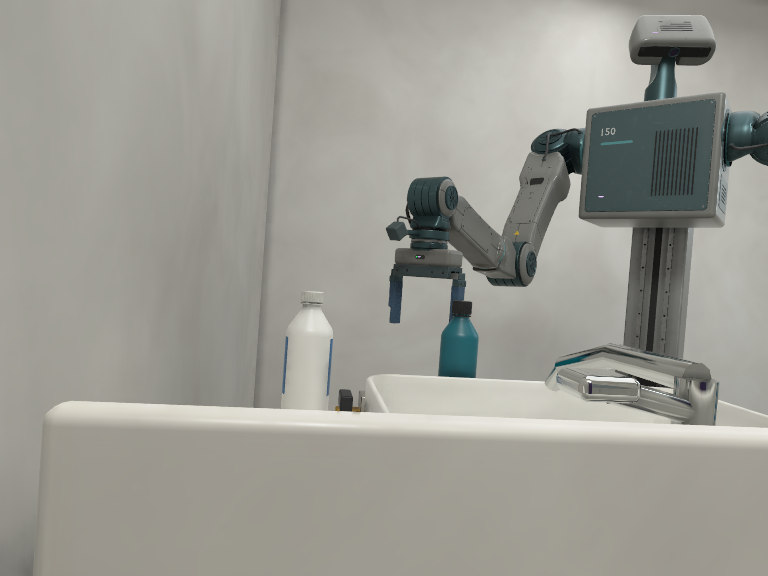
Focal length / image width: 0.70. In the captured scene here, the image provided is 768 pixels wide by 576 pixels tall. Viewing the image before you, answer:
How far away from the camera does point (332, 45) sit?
7.926 feet

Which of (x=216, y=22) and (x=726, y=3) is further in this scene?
(x=726, y=3)

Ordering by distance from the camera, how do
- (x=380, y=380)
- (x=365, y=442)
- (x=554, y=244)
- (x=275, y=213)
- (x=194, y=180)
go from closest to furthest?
(x=365, y=442) < (x=380, y=380) < (x=194, y=180) < (x=275, y=213) < (x=554, y=244)

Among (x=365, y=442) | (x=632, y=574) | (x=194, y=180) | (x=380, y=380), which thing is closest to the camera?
(x=365, y=442)

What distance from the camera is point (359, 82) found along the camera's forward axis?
2.44 meters

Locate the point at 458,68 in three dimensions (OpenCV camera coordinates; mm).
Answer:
(342, -1008, 2494)

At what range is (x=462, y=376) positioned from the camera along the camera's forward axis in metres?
0.81

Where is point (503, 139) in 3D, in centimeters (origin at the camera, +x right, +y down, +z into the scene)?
(55.7, -69.2, 253.1)

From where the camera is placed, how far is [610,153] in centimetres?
127.8

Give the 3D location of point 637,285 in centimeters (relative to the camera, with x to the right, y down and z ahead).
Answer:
(66.6, -0.7, 142.7)

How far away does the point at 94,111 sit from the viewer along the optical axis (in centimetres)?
52.1

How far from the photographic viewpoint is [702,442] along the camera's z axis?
0.36m

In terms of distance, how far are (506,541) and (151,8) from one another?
69.9 centimetres

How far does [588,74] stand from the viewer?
8.454ft

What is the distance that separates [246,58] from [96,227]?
1097 millimetres

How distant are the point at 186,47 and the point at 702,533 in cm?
88.9

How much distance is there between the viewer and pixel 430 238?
89.5cm

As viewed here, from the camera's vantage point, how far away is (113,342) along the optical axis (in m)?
0.62

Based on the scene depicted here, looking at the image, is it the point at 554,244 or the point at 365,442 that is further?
the point at 554,244

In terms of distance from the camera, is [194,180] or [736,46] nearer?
[194,180]

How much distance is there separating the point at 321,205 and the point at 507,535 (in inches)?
85.89

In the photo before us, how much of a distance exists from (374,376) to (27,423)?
42.2cm

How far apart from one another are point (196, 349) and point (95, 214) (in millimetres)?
583
